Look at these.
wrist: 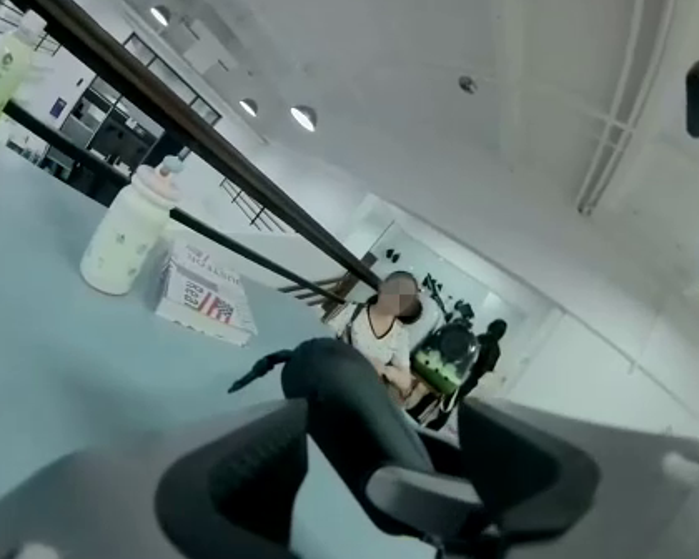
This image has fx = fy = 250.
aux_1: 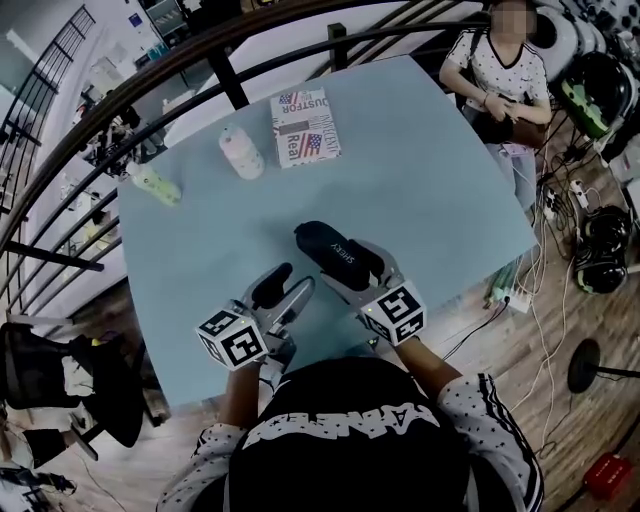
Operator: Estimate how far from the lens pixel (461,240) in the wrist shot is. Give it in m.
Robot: 3.28 m from the camera.
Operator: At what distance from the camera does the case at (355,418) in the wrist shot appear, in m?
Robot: It's about 0.14 m away.
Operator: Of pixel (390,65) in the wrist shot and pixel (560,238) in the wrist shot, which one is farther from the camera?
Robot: The more distant is pixel (390,65) in the wrist shot.
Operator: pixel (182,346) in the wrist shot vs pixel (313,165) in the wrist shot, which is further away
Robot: Pixel (313,165) in the wrist shot is the farther one.
